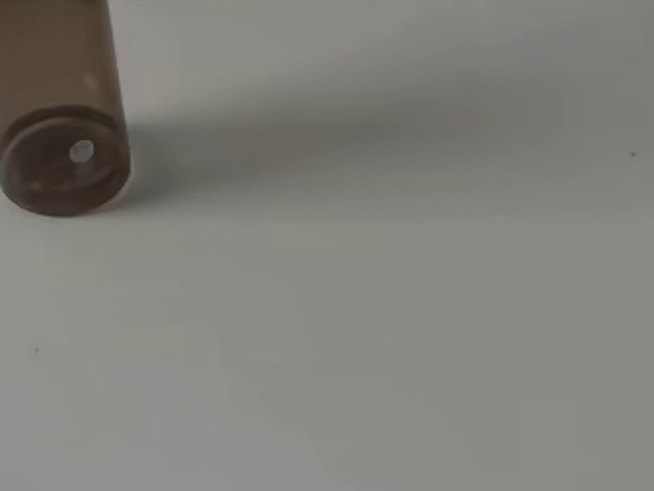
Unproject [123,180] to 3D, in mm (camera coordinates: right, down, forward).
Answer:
(-100, -32, 582)

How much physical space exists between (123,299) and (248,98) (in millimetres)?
173

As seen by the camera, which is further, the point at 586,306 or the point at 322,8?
the point at 322,8

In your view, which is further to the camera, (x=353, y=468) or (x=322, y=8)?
(x=322, y=8)

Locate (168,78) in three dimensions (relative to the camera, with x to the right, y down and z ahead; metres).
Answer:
(-0.089, -0.093, 0.668)

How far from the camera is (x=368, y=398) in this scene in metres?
0.476

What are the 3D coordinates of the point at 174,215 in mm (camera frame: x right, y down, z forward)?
(-74, -15, 571)

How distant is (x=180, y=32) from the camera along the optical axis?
70.8 centimetres

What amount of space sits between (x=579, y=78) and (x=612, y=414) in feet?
0.826

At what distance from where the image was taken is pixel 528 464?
0.450m

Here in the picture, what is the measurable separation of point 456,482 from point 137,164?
253 mm

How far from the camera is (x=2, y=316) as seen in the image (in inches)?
20.22

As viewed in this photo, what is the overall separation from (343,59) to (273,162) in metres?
0.108

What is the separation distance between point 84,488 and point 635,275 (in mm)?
260

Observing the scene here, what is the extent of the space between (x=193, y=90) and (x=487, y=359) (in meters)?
0.255

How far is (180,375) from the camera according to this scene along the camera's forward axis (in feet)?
1.591

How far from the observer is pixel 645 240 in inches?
21.89

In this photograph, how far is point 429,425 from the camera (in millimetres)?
464

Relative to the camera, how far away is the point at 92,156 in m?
0.553

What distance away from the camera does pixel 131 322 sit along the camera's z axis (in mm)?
510
